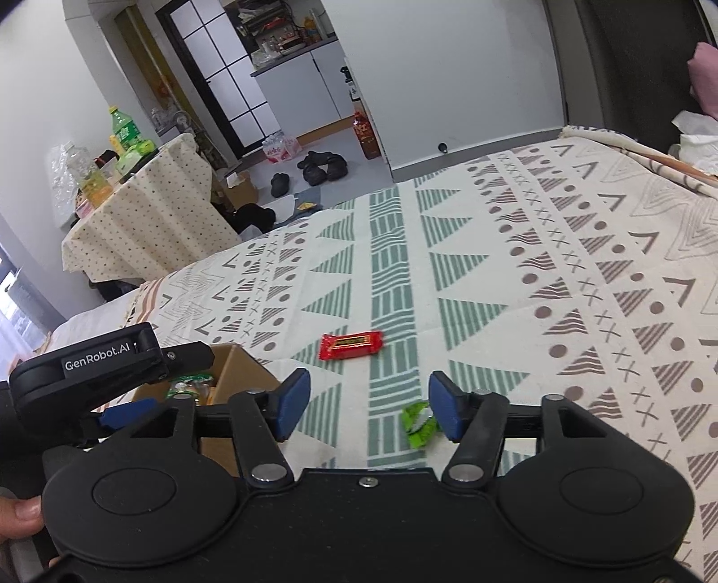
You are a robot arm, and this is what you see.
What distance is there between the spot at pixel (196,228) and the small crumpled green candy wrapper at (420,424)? 86.2cm
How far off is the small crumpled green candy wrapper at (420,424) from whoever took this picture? 25.1cm
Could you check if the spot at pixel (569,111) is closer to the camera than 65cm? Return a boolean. false
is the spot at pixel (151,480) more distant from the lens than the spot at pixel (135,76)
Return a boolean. false
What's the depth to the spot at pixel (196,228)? 86.0cm
